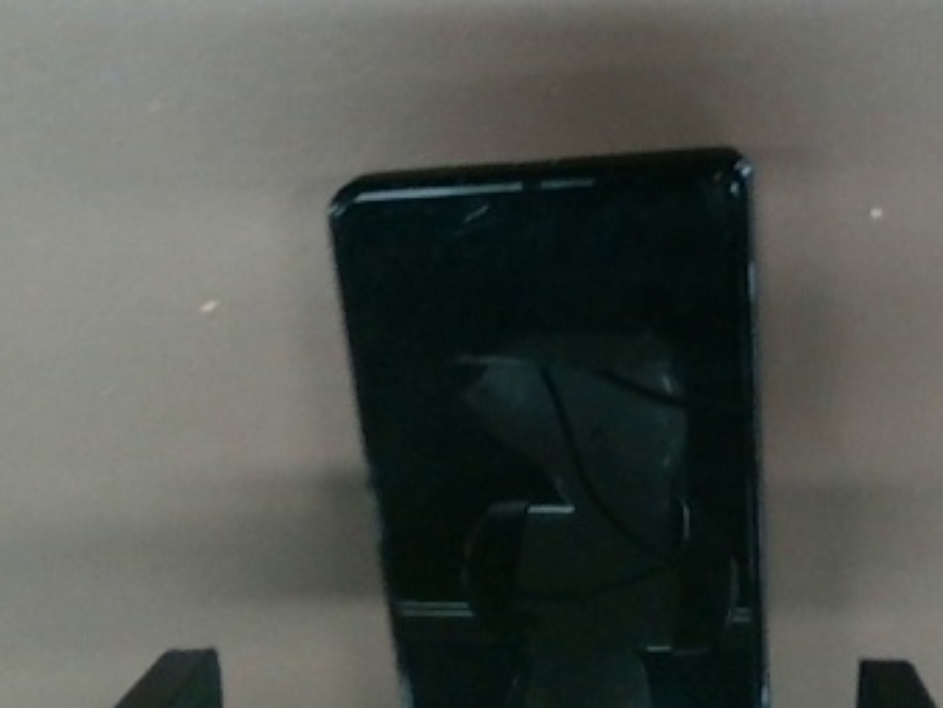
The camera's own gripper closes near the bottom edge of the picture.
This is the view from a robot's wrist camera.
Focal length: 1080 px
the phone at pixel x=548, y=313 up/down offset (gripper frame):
up by 53 millimetres
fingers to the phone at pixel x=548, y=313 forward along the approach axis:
27 millimetres
